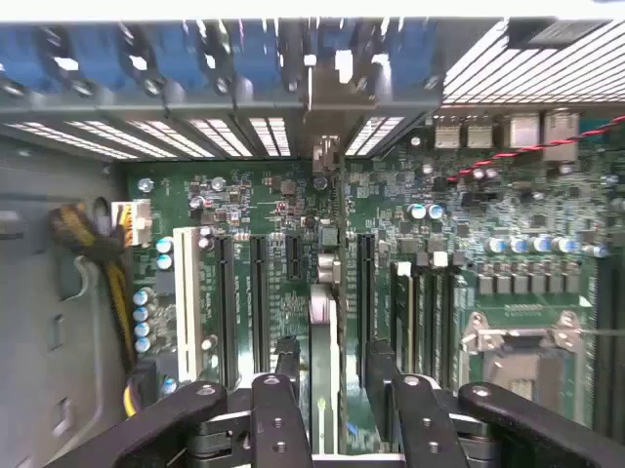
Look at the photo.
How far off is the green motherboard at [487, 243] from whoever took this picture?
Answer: about 22.5 cm
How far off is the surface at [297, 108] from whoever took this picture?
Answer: about 11.8 cm
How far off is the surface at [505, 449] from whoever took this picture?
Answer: about 8.9 cm
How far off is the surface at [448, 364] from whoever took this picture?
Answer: about 22.9 cm
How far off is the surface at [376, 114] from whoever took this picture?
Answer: about 12.5 cm
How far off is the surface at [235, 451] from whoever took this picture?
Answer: about 9.2 cm
